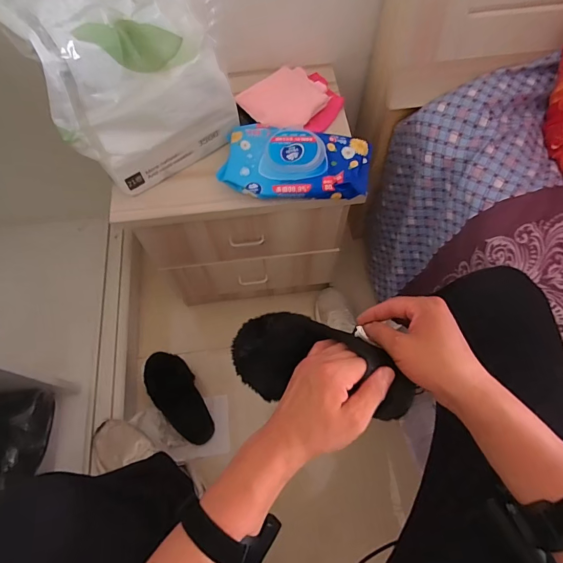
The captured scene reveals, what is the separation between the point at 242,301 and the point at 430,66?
69.4cm

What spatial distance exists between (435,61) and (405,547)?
714 mm

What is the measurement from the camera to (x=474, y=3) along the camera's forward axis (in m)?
0.585

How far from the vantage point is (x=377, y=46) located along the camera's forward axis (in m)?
0.733

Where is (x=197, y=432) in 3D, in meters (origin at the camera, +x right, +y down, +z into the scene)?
(-0.196, 0.352, 0.889)

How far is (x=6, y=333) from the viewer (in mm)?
900

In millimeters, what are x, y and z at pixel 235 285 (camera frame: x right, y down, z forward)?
(-110, 9, 906)

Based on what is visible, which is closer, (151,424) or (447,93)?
(447,93)

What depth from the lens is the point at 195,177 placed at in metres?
0.662

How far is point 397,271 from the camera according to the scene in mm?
850

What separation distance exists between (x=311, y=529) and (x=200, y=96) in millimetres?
901

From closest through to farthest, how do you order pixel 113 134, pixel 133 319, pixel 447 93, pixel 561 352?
1. pixel 561 352
2. pixel 113 134
3. pixel 447 93
4. pixel 133 319

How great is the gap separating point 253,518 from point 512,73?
2.528 ft

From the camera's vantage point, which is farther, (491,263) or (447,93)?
(447,93)

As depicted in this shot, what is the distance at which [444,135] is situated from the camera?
0.659 meters

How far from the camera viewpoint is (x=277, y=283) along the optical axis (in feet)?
3.064

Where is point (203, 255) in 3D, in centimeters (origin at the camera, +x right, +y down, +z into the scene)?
(-16.3, -5.4, 79.9)

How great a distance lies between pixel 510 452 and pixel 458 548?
184 mm

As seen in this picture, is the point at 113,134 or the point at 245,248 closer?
the point at 113,134

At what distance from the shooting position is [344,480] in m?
0.894

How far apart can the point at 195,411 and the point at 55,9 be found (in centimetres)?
77.6

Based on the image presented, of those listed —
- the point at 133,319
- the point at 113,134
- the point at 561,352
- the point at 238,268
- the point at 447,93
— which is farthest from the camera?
the point at 133,319

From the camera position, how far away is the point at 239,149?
2.106 ft
